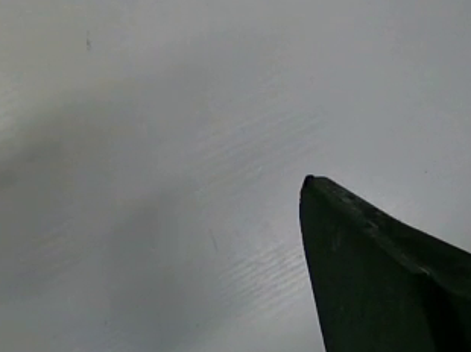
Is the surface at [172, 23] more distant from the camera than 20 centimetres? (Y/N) Y
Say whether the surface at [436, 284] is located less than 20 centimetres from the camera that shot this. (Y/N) Y
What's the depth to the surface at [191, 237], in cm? 28.6 centimetres
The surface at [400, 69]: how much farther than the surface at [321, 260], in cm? 20.5 centimetres
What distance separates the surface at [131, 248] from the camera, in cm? 27.2 centimetres
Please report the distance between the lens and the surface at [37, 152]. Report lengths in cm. 25.3 centimetres
